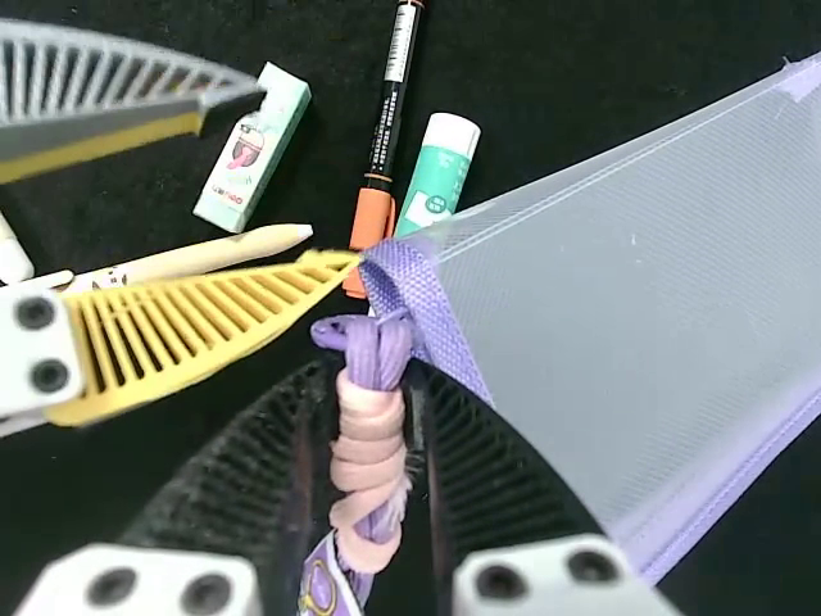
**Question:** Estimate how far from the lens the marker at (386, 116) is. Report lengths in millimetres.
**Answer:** about 220 millimetres

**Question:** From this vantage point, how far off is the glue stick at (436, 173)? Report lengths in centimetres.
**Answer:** about 21.3 centimetres

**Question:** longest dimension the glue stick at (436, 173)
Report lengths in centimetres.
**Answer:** about 4.2 centimetres

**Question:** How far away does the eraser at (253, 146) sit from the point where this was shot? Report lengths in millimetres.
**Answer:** about 211 millimetres

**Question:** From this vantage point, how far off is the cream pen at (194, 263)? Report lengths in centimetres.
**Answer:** about 21.5 centimetres

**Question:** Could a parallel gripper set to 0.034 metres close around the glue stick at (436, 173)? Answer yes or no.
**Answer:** yes

